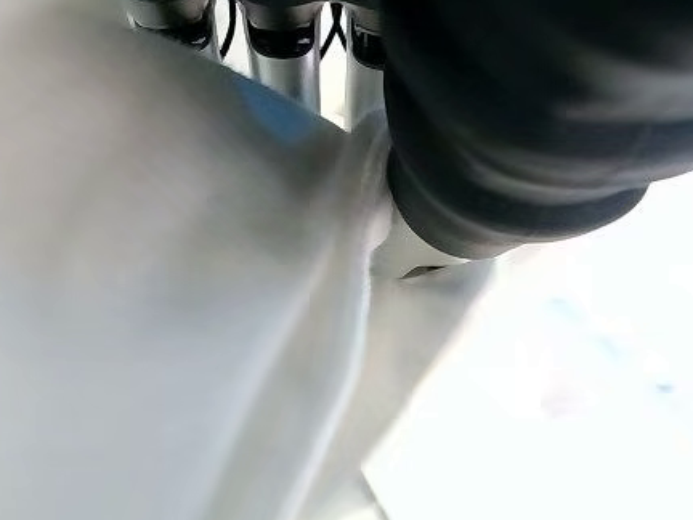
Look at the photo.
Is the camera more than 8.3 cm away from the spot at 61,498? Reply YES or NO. YES
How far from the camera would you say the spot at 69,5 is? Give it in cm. It's 9.5 cm away.
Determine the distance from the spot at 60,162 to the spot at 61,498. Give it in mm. About 77 mm, straight-line.
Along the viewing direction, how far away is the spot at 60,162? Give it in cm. The camera is 10.6 cm from the spot at 60,162.
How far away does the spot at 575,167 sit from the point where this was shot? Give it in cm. 8.4 cm or so.
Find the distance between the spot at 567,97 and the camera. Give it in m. That's 0.073 m.
